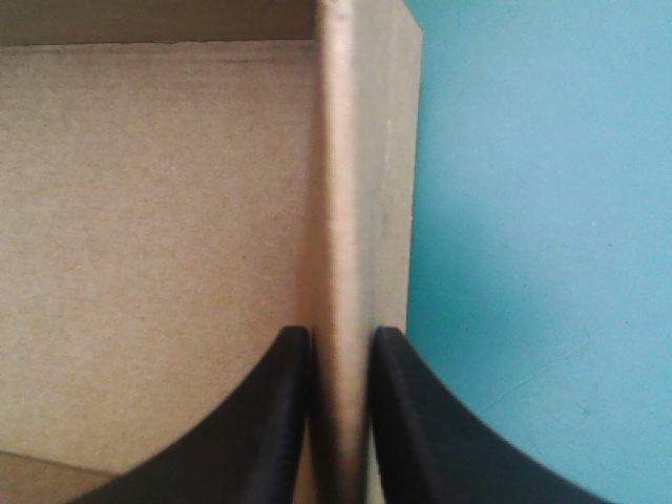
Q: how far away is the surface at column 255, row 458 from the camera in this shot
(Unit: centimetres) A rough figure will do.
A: 7 centimetres.
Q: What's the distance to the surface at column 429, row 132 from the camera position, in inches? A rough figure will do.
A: 8 inches.
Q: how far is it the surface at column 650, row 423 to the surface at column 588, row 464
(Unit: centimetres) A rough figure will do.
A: 3 centimetres.
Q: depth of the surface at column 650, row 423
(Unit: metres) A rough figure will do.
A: 0.19 metres.
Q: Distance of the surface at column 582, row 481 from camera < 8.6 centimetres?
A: No.
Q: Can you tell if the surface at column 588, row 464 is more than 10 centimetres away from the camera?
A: Yes.
